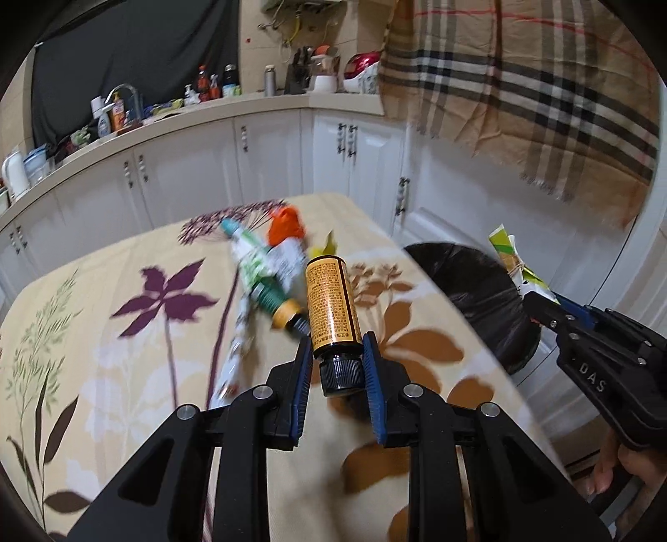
depth from camera for the surface at (156,427) ~13 cm
depth from camera for the surface at (547,253) ~37 cm
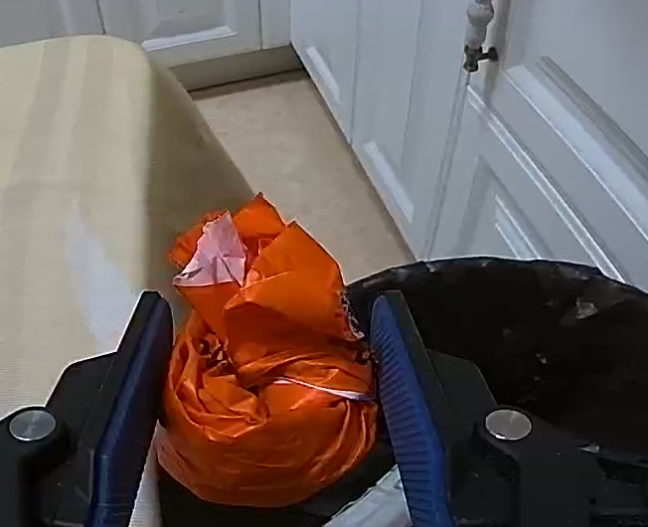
depth from camera for the surface at (92,510) ~7 cm
depth from camera for the surface at (267,120) ~113 cm
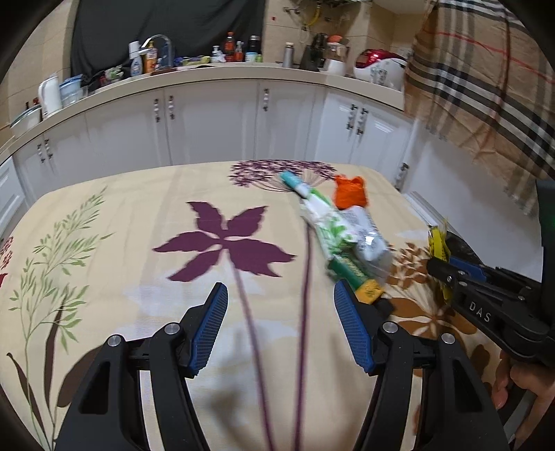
depth from camera for the surface at (188,183) ~28 cm
depth from camera for the surface at (339,391) ~11 cm
